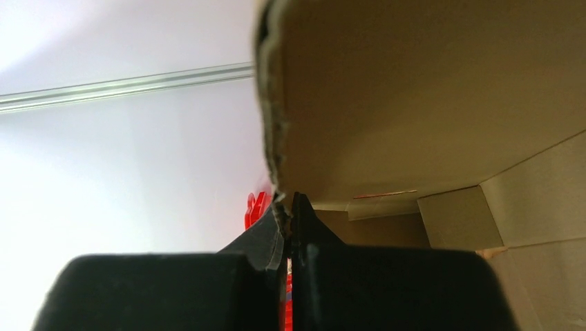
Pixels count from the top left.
As for the spot at pixel <479, 188> and the spot at pixel <83, 169>, the farther away is the spot at pixel <83, 169>.
Measured from the camera, the spot at pixel <130, 36> is 0.494 m away.
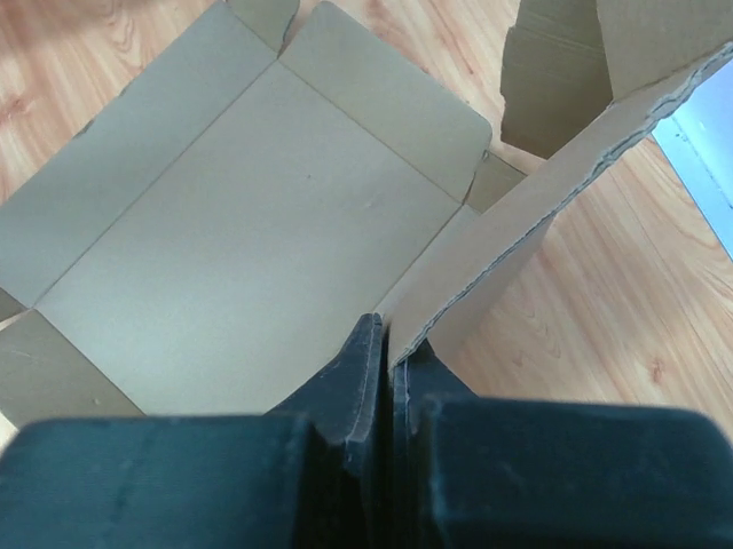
Measured from the camera, the spot at pixel <375, 70> is 0.371 m away.
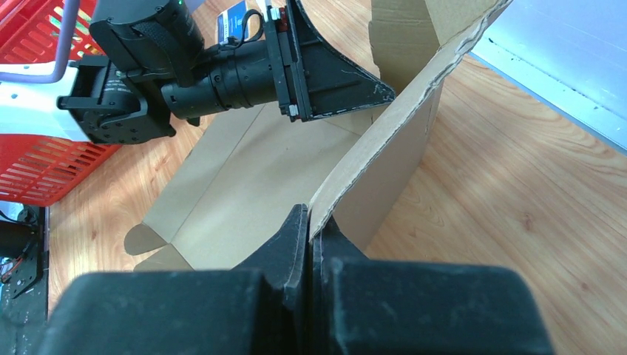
Measured from the camera, the spot at pixel <148, 52> is 0.236 m away.
